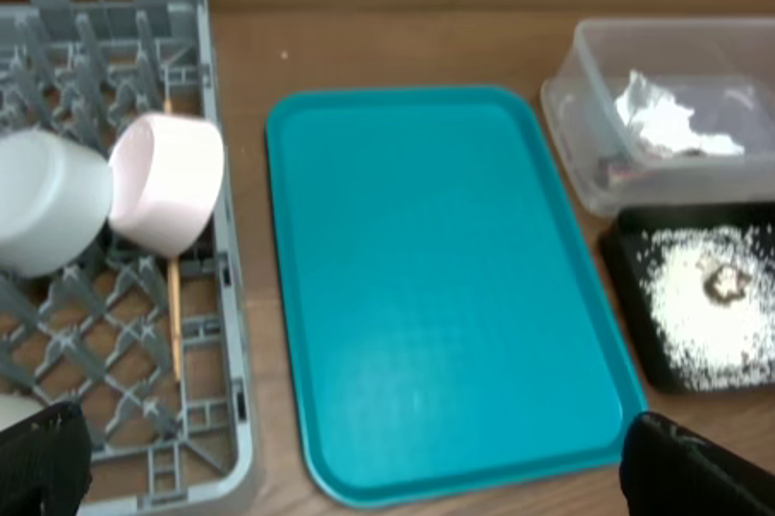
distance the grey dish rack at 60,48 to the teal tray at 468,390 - 530 millimetres.
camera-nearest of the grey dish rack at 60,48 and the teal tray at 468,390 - The teal tray.
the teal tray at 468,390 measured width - 301 millimetres.
